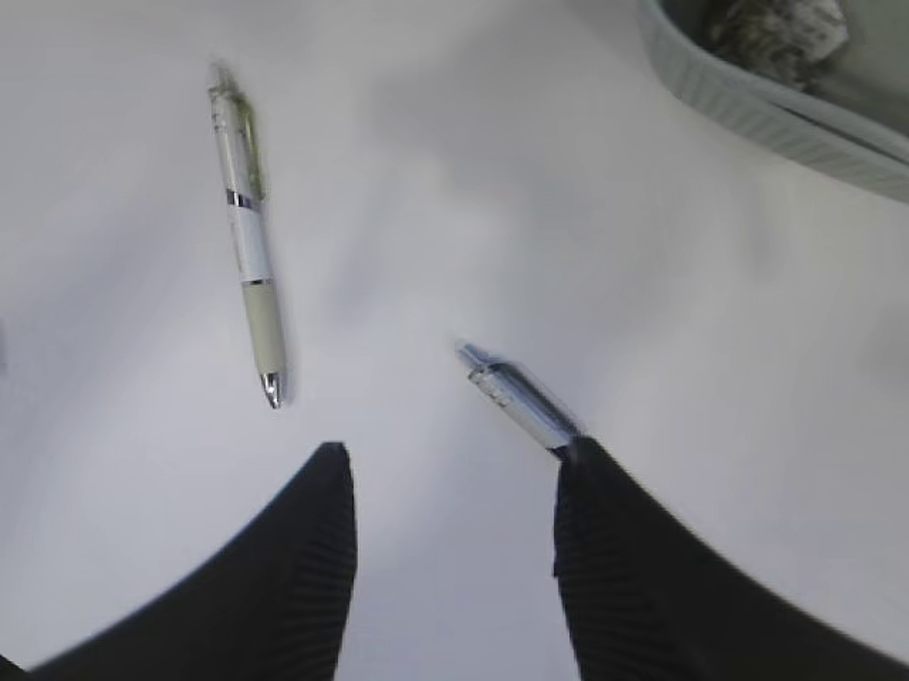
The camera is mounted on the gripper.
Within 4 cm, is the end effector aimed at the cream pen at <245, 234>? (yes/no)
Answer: No.
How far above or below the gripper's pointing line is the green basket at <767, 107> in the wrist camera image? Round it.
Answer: Up by 5 cm.
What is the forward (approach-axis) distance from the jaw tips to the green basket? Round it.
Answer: About 9 cm.
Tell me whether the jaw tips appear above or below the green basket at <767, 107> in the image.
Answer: Below.
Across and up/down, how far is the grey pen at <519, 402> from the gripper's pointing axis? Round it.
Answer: Right by 3 cm, down by 8 cm.
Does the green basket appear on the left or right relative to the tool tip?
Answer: Right.
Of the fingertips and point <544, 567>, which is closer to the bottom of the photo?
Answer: Point <544, 567>.
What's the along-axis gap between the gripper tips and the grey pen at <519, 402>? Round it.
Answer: About 14 cm.
